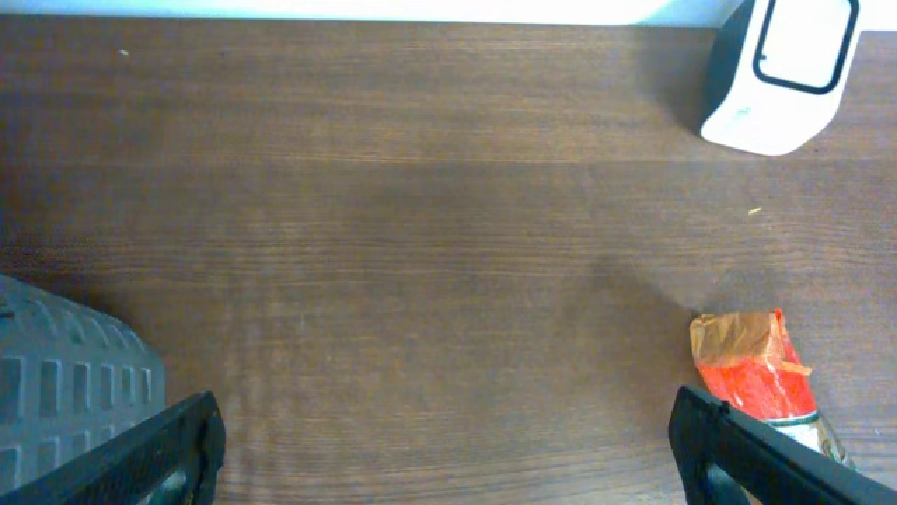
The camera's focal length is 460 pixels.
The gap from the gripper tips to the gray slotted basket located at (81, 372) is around 23.5 centimetres.
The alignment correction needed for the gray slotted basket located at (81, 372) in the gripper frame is 18.9 centimetres to the left and 8.5 centimetres down.
